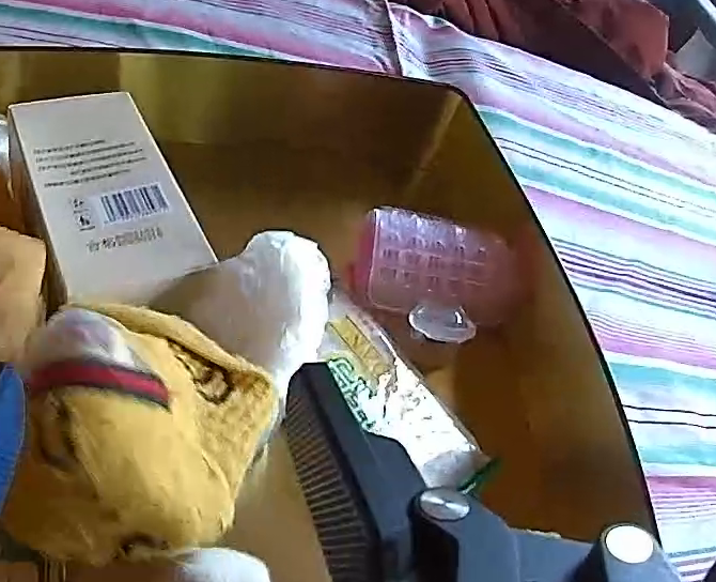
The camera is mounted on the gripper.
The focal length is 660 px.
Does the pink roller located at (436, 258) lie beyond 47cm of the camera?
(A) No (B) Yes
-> (A) No
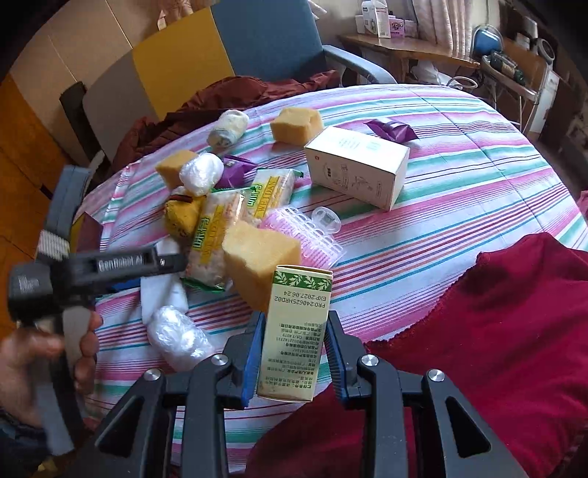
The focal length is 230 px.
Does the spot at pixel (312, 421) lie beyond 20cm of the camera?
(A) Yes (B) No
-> (B) No
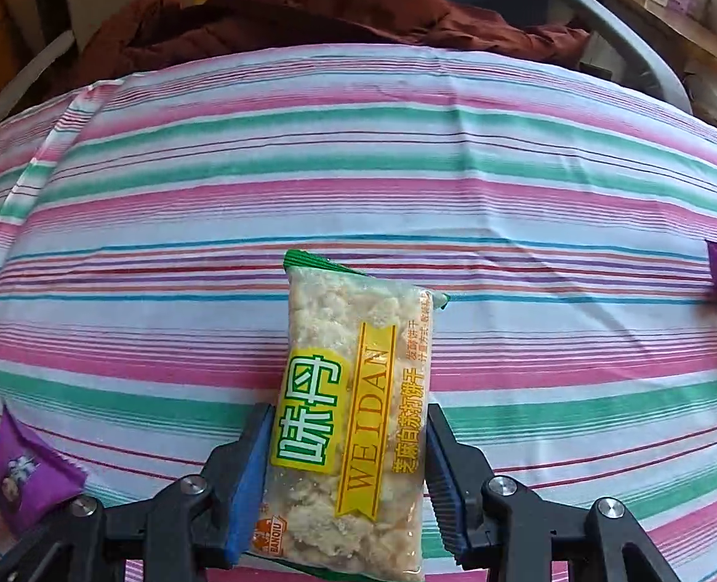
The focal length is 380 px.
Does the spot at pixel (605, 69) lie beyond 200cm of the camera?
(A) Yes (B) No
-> (B) No
